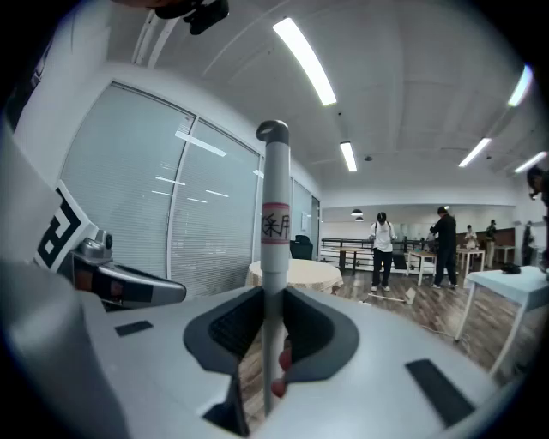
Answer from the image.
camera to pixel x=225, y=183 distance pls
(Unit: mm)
1494 mm
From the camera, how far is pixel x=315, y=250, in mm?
4158 mm
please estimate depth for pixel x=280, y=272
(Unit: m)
0.096 m
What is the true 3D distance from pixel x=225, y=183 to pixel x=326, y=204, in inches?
149.2 in
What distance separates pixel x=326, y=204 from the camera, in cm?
441.3 cm
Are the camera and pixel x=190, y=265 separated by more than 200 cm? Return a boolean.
false
